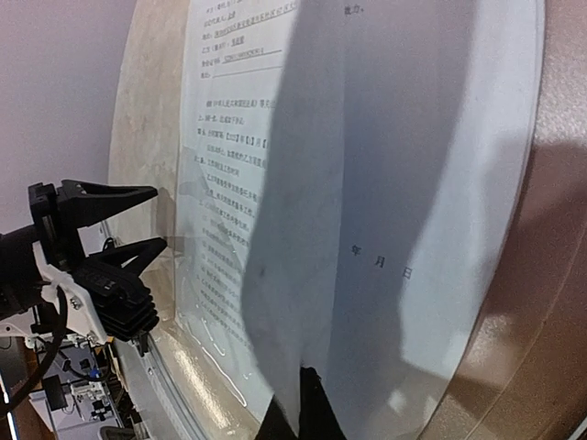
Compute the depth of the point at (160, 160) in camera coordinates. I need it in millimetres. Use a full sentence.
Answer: The point at (160, 160) sits 251 mm from the camera.
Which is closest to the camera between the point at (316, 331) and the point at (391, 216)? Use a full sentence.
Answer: Of the point at (316, 331) and the point at (391, 216), the one in front from the camera's view is the point at (391, 216).
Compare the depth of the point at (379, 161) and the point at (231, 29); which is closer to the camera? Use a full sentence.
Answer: Comparing the point at (379, 161) and the point at (231, 29), the smaller distance from the camera belongs to the point at (379, 161).
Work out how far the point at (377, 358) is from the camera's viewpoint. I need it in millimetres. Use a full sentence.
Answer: The scene depth at the point at (377, 358) is 107 mm.
